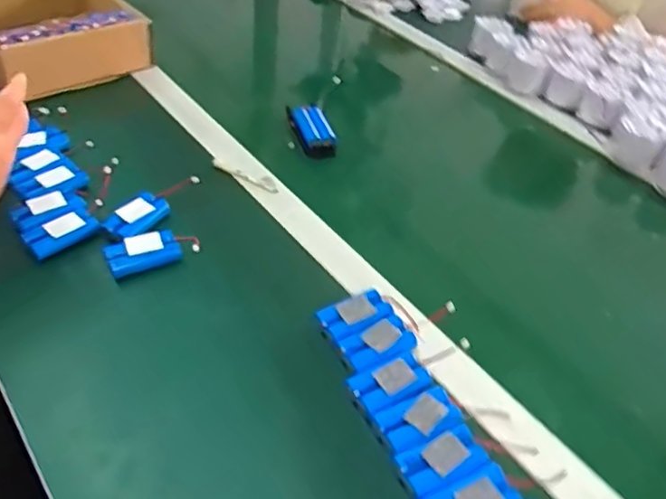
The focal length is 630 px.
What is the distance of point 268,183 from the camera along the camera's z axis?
28.70 inches

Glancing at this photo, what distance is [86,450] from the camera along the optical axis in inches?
18.53

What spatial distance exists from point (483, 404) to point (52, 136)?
22.72 inches

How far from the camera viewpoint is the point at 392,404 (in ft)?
1.631

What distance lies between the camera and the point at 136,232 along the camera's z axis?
24.90 inches

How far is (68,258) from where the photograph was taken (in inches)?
23.93

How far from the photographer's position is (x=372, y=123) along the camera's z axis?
1.651m

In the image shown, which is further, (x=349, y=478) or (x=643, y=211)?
(x=643, y=211)

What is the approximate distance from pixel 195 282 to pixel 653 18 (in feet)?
3.404

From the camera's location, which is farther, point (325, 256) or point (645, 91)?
point (645, 91)

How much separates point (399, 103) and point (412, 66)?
0.123 meters

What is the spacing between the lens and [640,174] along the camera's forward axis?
0.816 meters

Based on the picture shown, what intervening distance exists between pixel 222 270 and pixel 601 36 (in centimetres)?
78.3

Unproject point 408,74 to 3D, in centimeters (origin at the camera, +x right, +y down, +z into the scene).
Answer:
(18.4, -42.8, 153.6)

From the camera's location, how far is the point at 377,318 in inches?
22.22

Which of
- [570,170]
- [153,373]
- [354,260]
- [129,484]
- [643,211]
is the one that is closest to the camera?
[129,484]

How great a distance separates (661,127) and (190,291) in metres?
0.634

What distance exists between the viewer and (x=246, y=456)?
0.493 m

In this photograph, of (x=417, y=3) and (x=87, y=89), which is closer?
(x=87, y=89)

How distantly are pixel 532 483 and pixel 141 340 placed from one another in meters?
0.339

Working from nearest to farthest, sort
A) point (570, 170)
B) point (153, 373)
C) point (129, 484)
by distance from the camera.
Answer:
point (129, 484)
point (153, 373)
point (570, 170)

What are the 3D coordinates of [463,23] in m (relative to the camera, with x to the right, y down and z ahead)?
(0.244, -0.423, 1.174)

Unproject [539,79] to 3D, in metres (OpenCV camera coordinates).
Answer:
(0.308, -0.254, 0.938)
